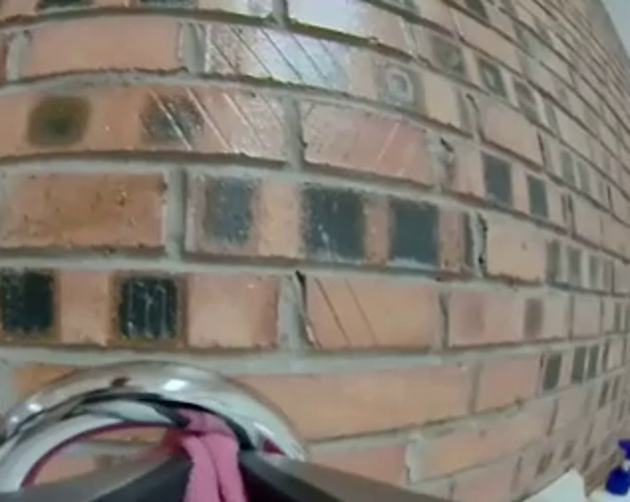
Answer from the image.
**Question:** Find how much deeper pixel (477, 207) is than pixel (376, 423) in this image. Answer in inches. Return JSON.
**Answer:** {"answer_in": 2.3}

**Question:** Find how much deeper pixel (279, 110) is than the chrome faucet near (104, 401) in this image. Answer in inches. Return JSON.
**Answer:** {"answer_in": 5.1}

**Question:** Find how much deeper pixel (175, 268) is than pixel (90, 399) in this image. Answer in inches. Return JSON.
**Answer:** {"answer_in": 3.7}

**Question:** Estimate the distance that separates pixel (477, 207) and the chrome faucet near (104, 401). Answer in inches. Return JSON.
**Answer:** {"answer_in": 11.9}

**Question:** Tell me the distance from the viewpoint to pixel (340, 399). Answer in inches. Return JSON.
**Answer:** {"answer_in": 7.9}

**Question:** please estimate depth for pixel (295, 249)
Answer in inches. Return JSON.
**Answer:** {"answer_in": 7.7}

